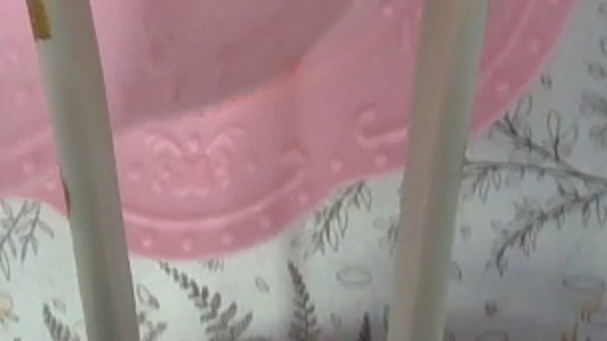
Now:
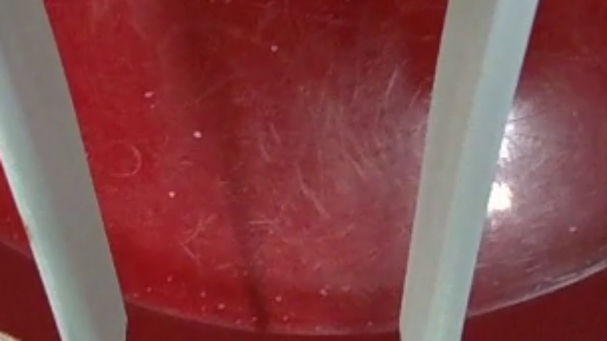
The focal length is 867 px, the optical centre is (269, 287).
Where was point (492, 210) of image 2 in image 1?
out of view
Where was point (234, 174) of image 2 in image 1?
out of view
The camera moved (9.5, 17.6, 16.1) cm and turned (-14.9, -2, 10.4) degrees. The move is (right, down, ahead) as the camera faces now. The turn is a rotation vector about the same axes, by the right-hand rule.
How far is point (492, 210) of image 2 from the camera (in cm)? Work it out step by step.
Match in image 1: out of view, so can't triangulate
Depth by eye ≈ 21.2 cm
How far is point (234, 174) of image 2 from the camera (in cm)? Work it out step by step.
Match in image 1: out of view, so can't triangulate
Depth by eye ≈ 22.1 cm
